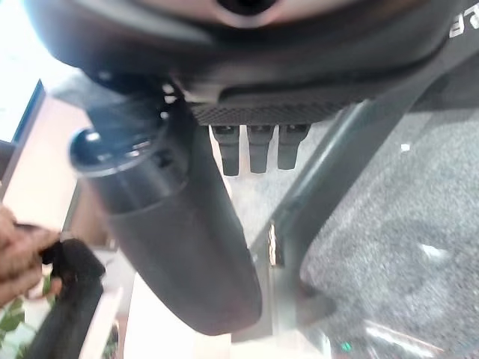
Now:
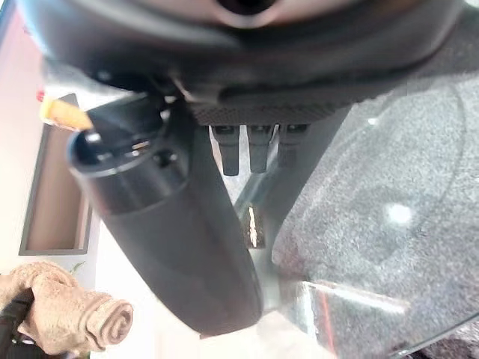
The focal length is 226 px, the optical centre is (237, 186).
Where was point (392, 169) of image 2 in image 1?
[427, 197]
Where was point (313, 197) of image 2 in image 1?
[342, 218]
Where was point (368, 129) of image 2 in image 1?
[404, 155]
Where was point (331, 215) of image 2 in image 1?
[360, 237]
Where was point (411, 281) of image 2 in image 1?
[443, 313]
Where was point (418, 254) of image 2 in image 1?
[452, 286]
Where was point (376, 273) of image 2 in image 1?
[406, 302]
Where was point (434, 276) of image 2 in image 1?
[468, 310]
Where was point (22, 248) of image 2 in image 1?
hidden
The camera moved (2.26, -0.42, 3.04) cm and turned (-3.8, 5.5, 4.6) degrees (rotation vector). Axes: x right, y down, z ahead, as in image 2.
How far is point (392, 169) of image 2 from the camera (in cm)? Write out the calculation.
In image 1: (427, 197)
Lens distortion: small
With the camera's turn undone = (427, 197) rotated by (3.8, -5.5, -4.6) degrees = (393, 168)
Shift in x = 393 - 392 = 1 px, too small to triangulate
Depth ~ 47.7 cm
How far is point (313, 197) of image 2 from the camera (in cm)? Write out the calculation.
In image 1: (342, 218)
Lens distortion: small
With the camera's turn undone = (342, 218) rotated by (3.8, -5.5, -4.6) degrees = (318, 195)
Shift in x = 318 - 313 = 5 px, too small to triangulate
Depth ~ 58.4 cm
